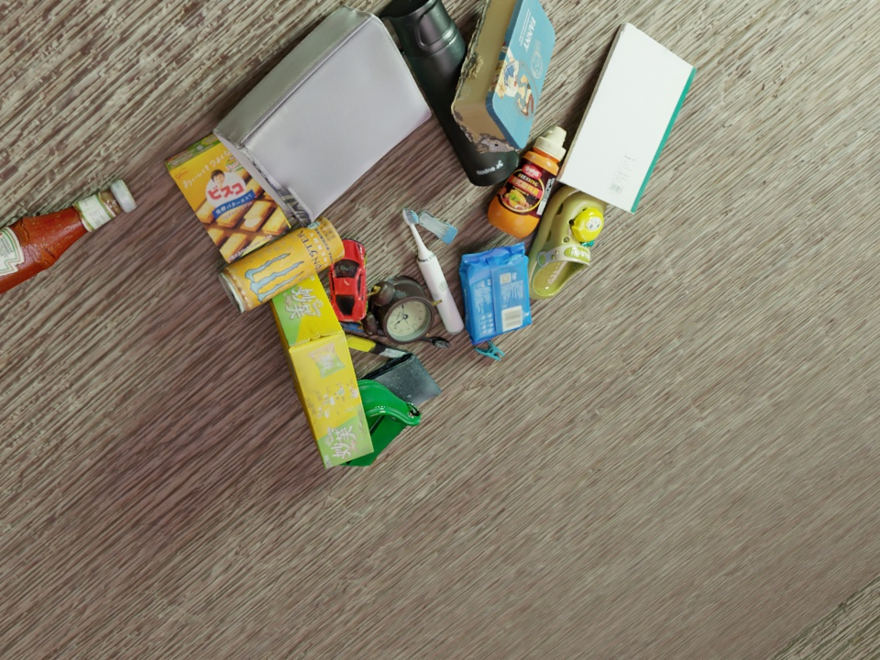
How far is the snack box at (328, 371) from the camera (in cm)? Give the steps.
Edges: (296, 285), (353, 460)
Physical span ~ 23.3 cm
Span in the image = sqrt((353 - 296)**2 + (460 - 285)**2) = 184 px
Focal length ~ 840 px
Distance = focal length * physical span / span in the image = 840 * 23.3 / 184 = 106.4 cm
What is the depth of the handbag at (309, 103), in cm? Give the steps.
Edges: (254, 179), (398, 48)
Physical span ~ 20.9 cm
Span in the image = sqrt((398 - 254)**2 + (179 - 48)**2) = 195 px
Distance = focal length * physical span / span in the image = 840 * 20.9 / 195 = 90.0 cm
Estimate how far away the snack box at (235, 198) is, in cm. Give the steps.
Edges: (194, 143), (260, 247)
Physical span ~ 14.0 cm
Span in the image = sqrt((260 - 194)**2 + (247 - 143)**2) = 123 px
Distance = focal length * physical span / span in the image = 840 * 14.0 / 123 = 95.6 cm
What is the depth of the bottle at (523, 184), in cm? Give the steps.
Edges: (565, 131), (498, 228)
Physical span ~ 15.5 cm
Span in the image = sqrt((565 - 498)**2 + (228 - 131)**2) = 118 px
Distance = focal length * physical span / span in the image = 840 * 15.5 / 118 = 110.3 cm
